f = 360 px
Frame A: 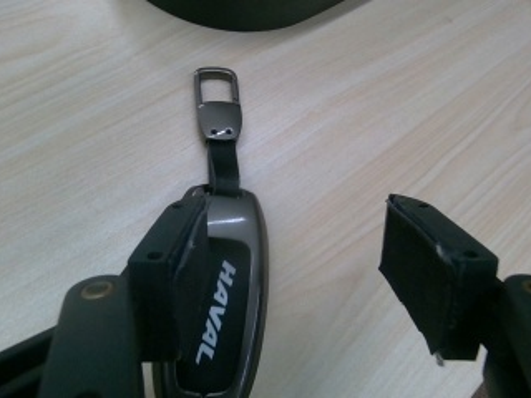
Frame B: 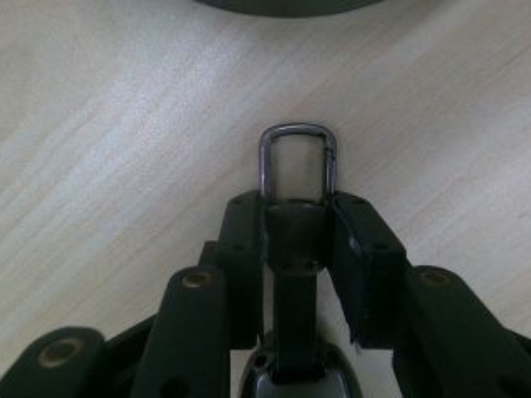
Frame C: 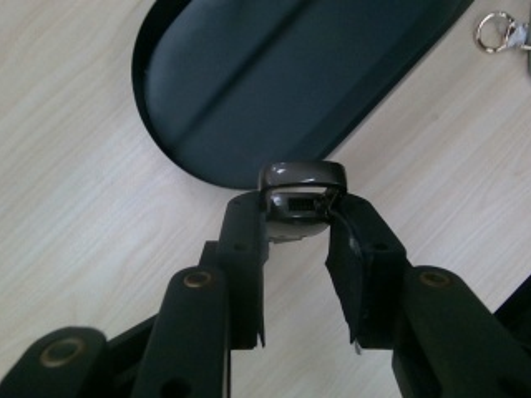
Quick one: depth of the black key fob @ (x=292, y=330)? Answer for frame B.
About 8.9 centimeters.
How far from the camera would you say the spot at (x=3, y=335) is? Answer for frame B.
About 11.7 centimeters.
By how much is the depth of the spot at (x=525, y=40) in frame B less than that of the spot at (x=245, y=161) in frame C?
17.4 centimeters.
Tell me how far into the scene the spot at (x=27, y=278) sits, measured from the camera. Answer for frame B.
About 11.2 centimeters.
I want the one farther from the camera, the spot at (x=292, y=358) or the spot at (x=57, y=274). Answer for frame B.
The spot at (x=57, y=274).
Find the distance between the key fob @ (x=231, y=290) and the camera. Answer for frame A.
About 13.2 centimeters.
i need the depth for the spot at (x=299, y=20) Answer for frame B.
About 9.5 centimeters.
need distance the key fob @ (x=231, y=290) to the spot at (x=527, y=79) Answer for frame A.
About 23.3 centimeters.
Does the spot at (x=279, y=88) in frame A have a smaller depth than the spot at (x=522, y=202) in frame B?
No.
